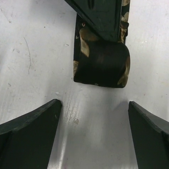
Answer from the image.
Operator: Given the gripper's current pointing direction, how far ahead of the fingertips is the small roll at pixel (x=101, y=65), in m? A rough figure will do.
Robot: 0.02
